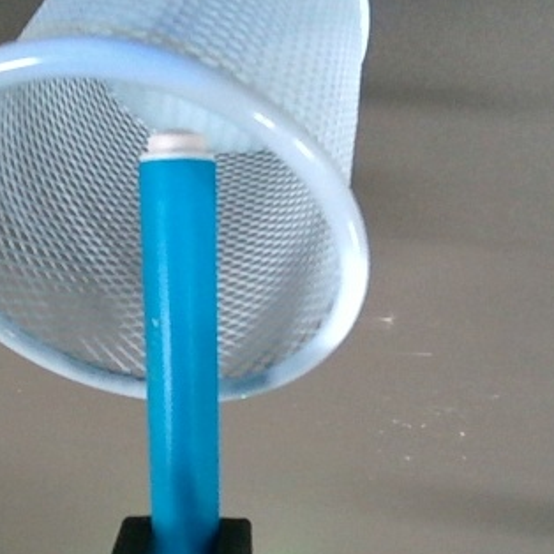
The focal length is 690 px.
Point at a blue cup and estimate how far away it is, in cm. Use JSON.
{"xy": [247, 7], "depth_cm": 11.8}
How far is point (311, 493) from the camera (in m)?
0.387
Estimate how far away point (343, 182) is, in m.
0.108
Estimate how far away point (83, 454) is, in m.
0.398
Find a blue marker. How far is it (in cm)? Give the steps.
Pixel: (179, 360)
Edge pixels: (148, 441), (219, 439)
Size in the image = √((219 − 148)² + (441 − 439)²) = 71 px
Real size ≈ 1.5 cm
Depth = focal length × real size / size in the image = 690 × 1.5 / 71 = 14.6 cm
